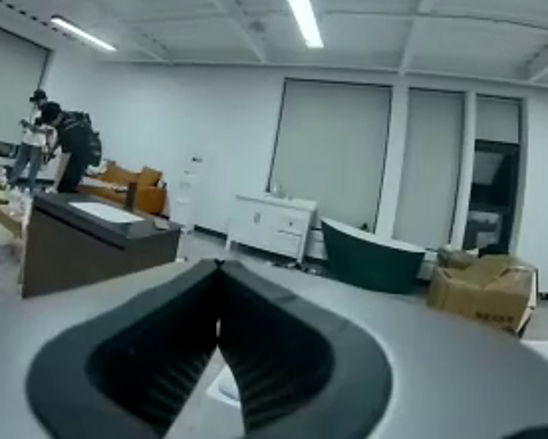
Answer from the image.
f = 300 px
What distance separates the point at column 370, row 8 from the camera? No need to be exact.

2.4 m

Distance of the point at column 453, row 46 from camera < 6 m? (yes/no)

Yes

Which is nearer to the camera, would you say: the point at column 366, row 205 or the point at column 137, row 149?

The point at column 366, row 205

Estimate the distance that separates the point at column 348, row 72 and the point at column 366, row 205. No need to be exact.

1.8 m

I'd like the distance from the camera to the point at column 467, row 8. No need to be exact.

2.1 m

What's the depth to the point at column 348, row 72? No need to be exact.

3.8 m

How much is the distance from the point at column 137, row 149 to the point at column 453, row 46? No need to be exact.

4.9 m

